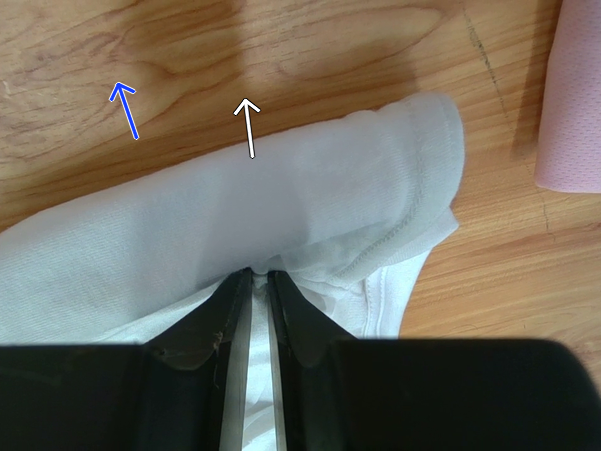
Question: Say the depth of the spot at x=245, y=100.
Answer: 0.106 metres

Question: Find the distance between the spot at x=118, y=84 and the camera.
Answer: 0.094 metres

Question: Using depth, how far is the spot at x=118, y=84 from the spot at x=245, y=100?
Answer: 0.032 metres

